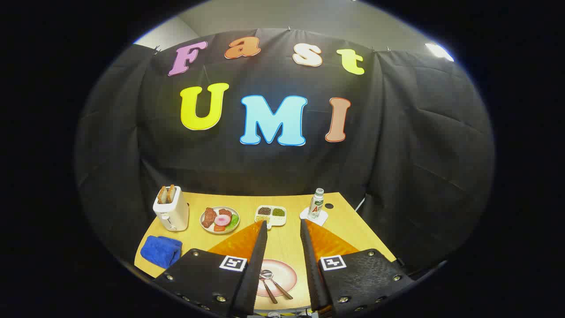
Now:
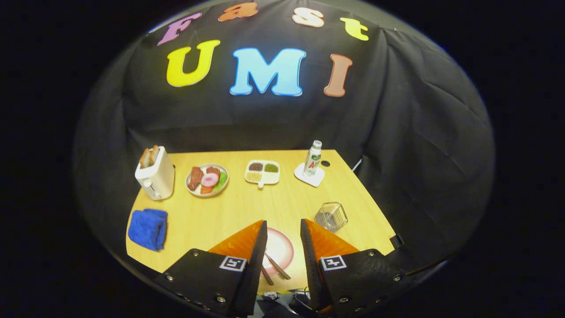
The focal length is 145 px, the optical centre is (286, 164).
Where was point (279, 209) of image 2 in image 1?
[285, 248]
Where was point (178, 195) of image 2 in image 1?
[193, 229]
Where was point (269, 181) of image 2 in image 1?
[277, 223]
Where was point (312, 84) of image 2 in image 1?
[314, 131]
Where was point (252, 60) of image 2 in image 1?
[259, 110]
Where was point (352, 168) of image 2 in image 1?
[355, 207]
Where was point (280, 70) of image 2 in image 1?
[284, 119]
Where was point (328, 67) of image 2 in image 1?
[328, 112]
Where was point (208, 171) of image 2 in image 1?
[221, 212]
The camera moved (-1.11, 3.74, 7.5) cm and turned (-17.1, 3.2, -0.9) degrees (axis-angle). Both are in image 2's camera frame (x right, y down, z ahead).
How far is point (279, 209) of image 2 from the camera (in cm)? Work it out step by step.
Match in image 1: (285, 248)
Lens distortion: too large to triangulate
Depth by eye ≈ 52.9 cm
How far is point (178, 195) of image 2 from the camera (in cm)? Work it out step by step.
Match in image 1: (193, 229)
Lens distortion: too large to triangulate
Depth by eye ≈ 49.2 cm
